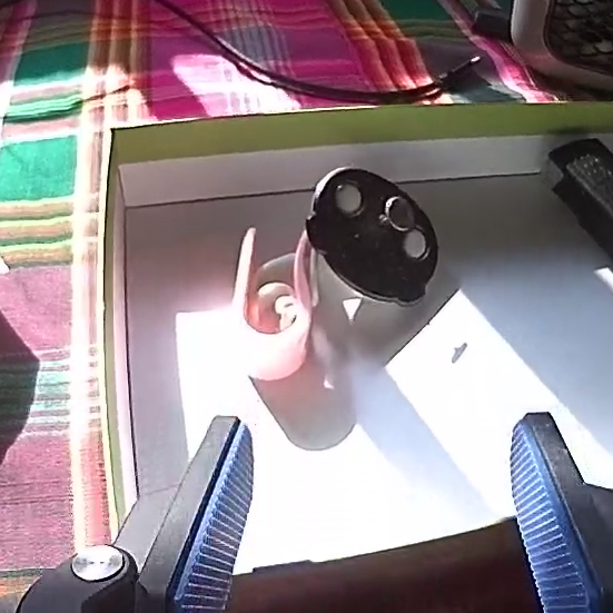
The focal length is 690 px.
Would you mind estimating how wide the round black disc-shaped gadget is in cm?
4.6
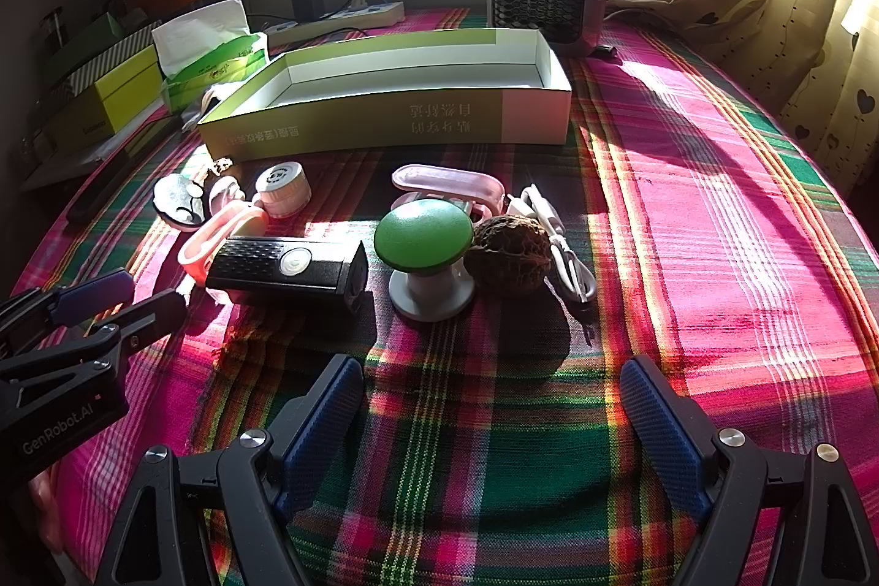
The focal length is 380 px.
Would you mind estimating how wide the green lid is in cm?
3.3
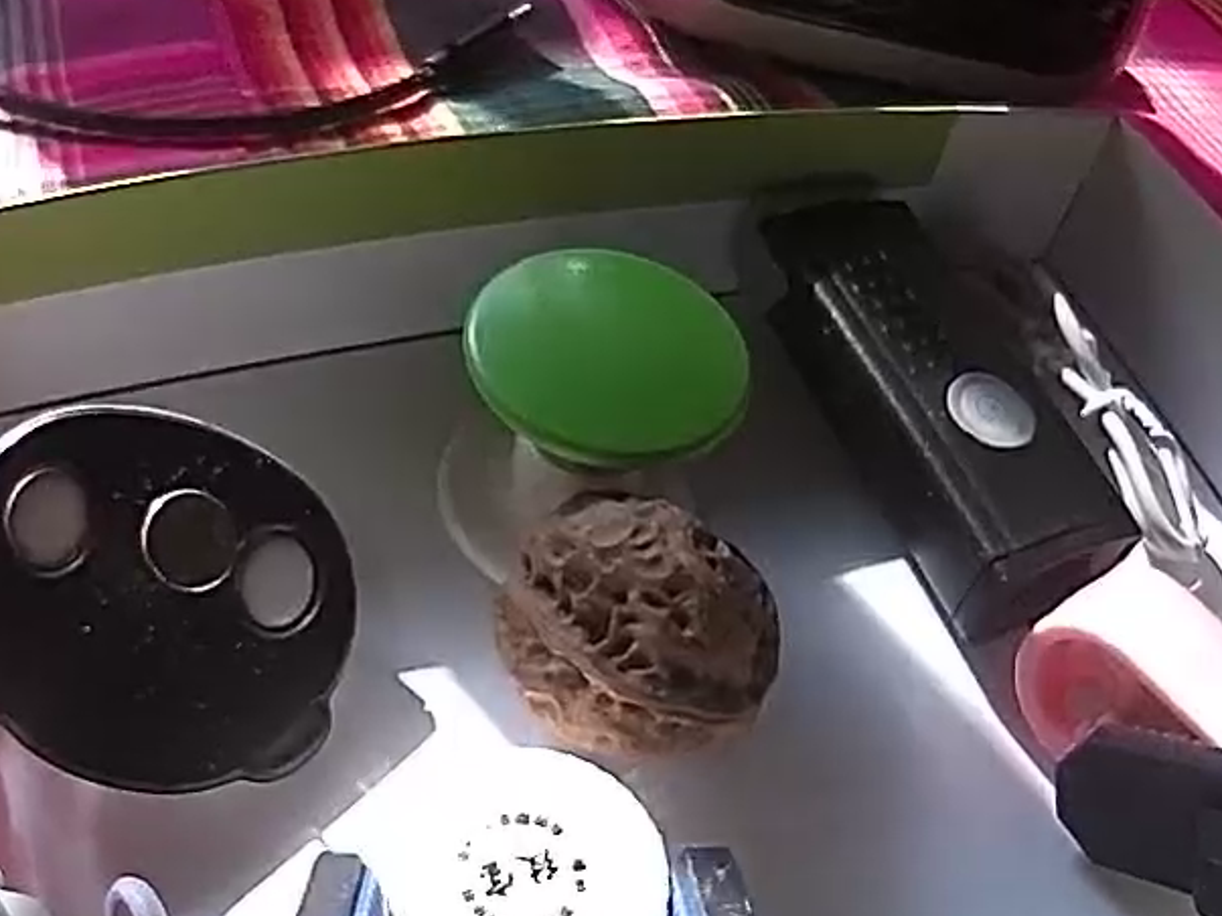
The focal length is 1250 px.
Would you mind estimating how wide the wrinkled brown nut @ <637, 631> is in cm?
3.1
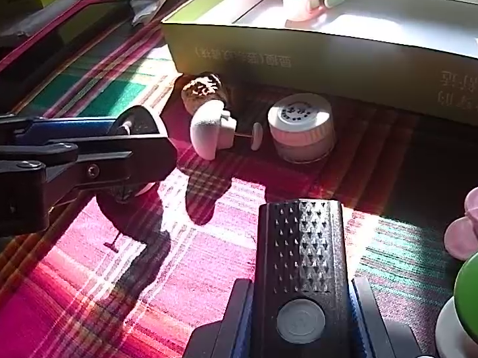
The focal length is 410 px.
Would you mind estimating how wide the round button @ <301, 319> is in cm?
1.3
